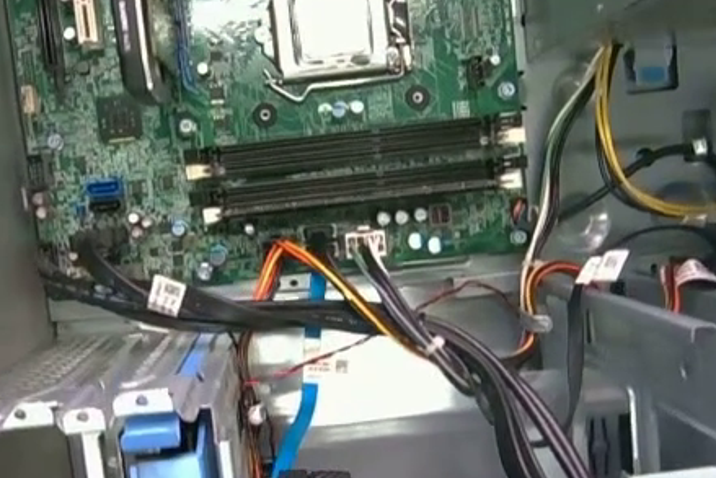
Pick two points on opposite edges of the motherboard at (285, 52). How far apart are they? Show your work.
Physical size ≈ 24.3 cm
Edge pixels: (18, 76), (512, 32)
Size in the image = √((512 − 18)² + (76 − 32)²) = 496 px
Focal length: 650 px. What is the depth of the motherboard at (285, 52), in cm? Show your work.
Distance from the camera = focal length × physical size ÷ size in the image = 650 × 24.3 ÷ 496 = 31.8 cm
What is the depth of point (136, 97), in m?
0.26
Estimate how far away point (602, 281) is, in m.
0.25
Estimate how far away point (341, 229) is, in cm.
31.5
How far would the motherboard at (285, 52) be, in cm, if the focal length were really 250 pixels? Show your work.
Distance from the camera = focal length × physical size ÷ size in the image = 250 × 24.3 ÷ 496 = 12.2 cm
